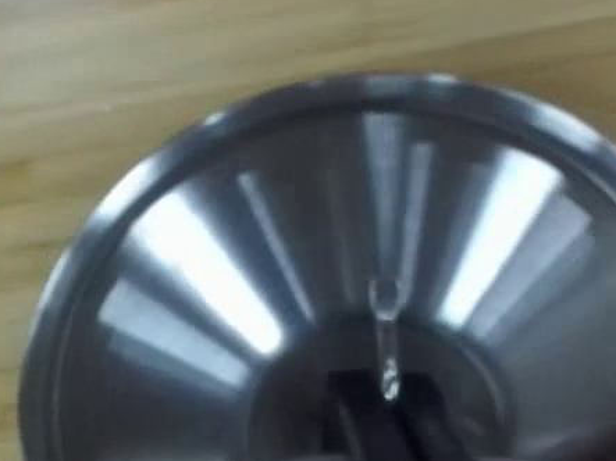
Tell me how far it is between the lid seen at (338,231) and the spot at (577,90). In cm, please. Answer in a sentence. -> The lid seen at (338,231) and the spot at (577,90) are 5.0 cm apart.
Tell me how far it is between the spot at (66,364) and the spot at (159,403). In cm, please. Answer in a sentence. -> The spot at (66,364) and the spot at (159,403) are 1.8 cm apart.
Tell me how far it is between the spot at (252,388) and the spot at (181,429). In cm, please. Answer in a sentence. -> The spot at (252,388) and the spot at (181,429) are 1.5 cm apart.
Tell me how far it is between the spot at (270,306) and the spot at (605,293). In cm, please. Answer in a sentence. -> The spot at (270,306) and the spot at (605,293) are 5.6 cm apart.
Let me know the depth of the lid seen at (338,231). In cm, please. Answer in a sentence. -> In camera coordinates, the lid seen at (338,231) has a depth of 17.3 cm.
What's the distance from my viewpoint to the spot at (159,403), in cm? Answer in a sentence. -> The camera sees the spot at (159,403) at a depth of 17.7 cm.
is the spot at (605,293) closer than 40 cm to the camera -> yes
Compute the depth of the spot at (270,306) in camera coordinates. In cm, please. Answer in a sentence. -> The estimated depth of the spot at (270,306) from the camera is 17.4 cm.
